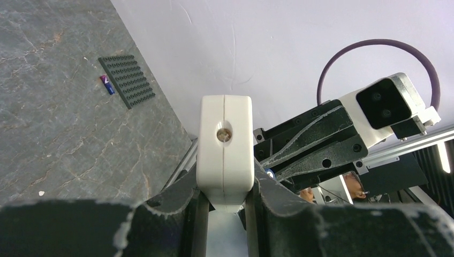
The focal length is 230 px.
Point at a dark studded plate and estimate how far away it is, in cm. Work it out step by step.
Pixel: (123, 72)
Edges: (115, 56), (141, 101)
Size in the image = √((141 - 115)² + (101 - 56)²) = 52 px
True size ≈ 12.3 cm
Distance = focal length × true size / size in the image = 230 × 12.3 / 52 = 54.4 cm
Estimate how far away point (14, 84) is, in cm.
32.6
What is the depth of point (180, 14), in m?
0.689
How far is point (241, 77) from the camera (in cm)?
73.9
